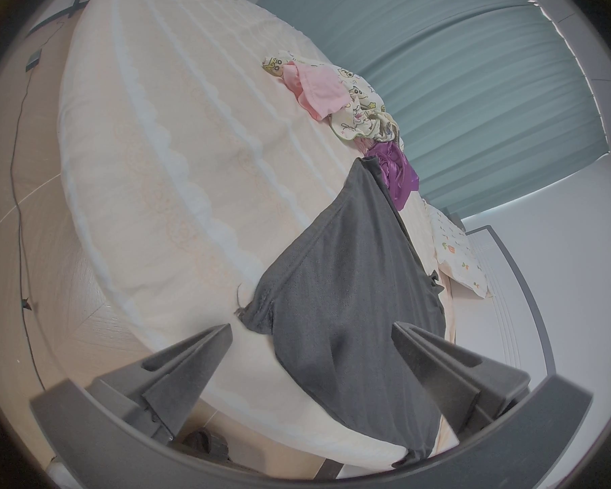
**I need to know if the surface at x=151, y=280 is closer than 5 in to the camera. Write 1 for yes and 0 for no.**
1

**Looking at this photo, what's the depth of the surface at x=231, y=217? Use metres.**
0.12

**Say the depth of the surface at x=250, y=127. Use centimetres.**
15

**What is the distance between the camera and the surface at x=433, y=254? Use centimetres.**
67

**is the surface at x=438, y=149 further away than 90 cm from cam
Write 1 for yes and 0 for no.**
1

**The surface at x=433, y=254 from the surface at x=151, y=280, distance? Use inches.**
35

